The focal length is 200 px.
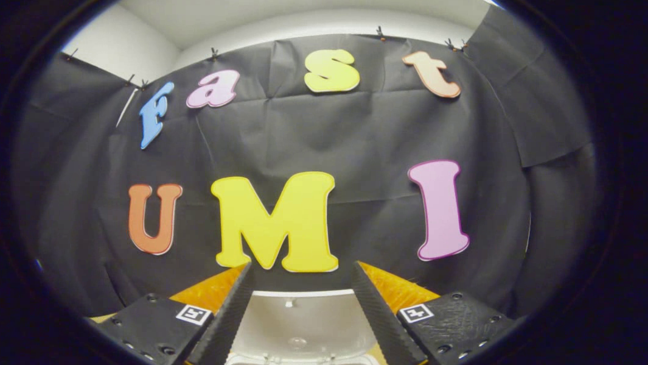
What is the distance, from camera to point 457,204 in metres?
0.443

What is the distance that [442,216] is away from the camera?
442 millimetres

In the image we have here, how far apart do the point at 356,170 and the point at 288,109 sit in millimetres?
283

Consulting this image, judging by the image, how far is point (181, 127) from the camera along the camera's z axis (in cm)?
54.1

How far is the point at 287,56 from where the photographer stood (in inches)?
23.13

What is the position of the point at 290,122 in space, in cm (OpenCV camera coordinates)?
(-9.3, -19.5, 52.6)

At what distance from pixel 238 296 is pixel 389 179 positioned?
0.463 m

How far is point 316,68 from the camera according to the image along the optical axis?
1.854ft

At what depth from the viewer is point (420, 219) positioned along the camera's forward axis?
455mm

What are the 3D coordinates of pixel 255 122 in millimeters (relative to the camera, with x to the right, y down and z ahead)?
(-198, -203, 525)

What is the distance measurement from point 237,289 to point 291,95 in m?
0.593

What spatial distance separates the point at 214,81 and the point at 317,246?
756 mm

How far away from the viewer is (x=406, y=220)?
459 millimetres

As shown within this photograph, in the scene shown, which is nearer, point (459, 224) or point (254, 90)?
point (459, 224)

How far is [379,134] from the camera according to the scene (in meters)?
0.520

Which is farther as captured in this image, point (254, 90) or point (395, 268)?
point (254, 90)

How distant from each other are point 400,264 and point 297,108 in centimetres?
57.2

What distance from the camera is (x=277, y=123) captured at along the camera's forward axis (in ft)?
1.721

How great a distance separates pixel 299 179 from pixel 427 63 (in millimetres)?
698

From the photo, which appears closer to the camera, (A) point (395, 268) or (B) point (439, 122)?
(A) point (395, 268)

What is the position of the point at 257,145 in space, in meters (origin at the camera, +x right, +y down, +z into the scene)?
(-0.181, -0.115, 0.505)
